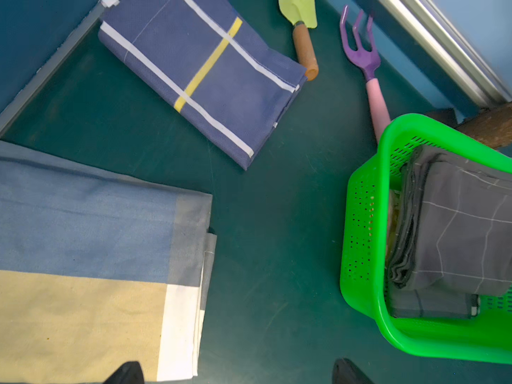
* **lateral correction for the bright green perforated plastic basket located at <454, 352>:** Right
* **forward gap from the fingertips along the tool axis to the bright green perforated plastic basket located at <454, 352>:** 11 cm
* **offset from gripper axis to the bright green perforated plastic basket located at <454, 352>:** Right 23 cm, down 15 cm
